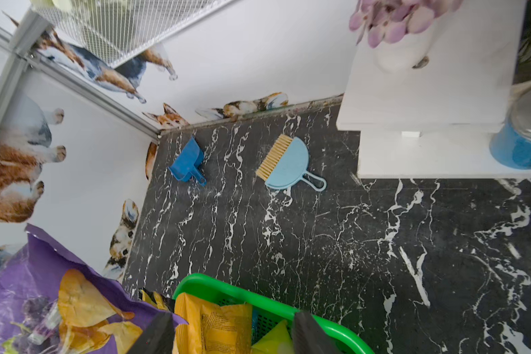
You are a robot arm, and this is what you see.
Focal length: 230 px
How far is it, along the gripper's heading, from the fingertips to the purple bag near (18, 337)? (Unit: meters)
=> 0.041 m
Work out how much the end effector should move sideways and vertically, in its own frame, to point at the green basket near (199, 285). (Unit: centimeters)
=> 7.5 cm left, then 29.1 cm down
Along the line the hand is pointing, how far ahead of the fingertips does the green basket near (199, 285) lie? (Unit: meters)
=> 0.286 m
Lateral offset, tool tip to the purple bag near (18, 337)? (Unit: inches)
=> 6.3 in left
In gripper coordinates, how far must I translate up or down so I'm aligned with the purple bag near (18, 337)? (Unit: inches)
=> 3.0 in down
